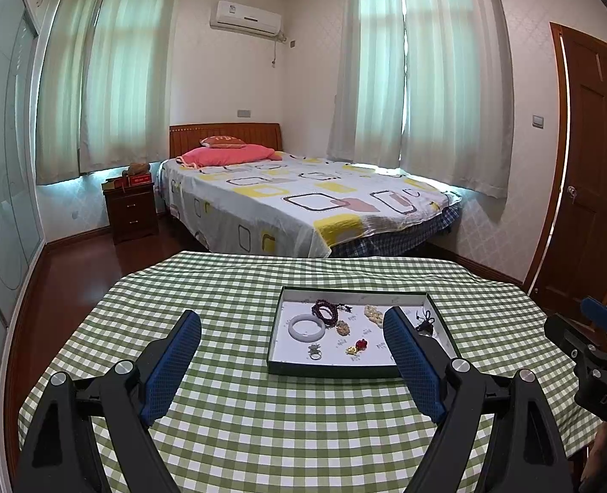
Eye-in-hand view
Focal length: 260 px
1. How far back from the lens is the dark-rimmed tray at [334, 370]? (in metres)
0.36
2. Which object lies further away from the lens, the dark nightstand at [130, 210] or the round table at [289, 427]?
dark nightstand
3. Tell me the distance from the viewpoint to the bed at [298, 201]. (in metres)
1.03
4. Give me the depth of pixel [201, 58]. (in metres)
2.04
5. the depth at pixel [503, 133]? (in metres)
1.21
